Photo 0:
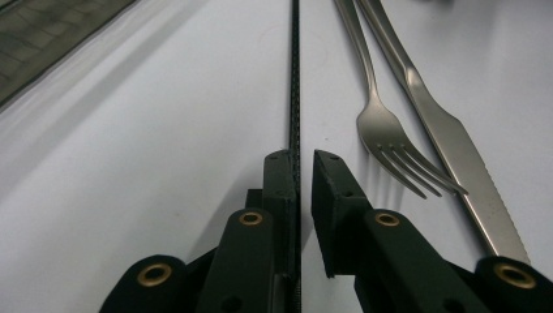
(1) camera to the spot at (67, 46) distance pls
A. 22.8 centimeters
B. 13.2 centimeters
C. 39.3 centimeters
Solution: B
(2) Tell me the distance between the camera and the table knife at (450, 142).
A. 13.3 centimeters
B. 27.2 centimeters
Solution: A
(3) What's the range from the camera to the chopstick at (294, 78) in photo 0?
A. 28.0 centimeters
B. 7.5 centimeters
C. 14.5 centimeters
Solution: C
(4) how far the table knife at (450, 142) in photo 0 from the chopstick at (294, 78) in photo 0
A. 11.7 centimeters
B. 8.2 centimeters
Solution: B
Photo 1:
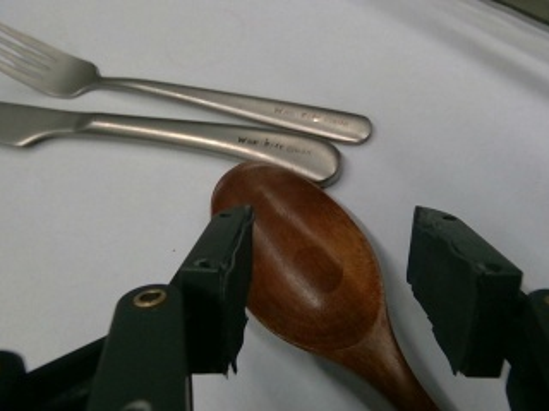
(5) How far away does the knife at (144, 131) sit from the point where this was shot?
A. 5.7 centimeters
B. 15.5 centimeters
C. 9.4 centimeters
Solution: B
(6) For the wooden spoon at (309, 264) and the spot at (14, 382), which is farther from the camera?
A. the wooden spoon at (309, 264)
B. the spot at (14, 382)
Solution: A
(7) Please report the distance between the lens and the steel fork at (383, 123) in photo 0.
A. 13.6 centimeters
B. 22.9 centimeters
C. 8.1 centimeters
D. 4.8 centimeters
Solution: A
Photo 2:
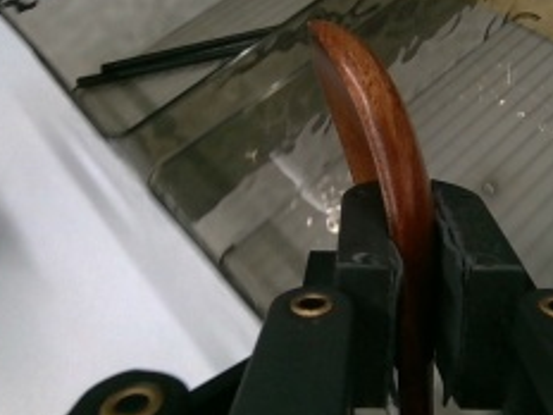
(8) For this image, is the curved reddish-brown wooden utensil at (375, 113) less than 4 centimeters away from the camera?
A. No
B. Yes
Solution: A
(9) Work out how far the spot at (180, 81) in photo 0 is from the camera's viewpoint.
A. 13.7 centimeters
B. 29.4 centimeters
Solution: A
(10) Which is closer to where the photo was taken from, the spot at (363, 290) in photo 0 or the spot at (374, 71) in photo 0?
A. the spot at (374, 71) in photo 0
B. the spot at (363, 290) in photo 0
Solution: B
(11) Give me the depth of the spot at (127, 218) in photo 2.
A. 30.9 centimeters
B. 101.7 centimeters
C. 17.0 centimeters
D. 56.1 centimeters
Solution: A
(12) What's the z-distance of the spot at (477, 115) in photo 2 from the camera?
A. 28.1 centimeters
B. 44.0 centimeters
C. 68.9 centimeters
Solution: A
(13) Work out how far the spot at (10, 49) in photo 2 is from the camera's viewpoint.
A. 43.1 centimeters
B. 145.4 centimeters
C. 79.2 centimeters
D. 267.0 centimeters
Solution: A
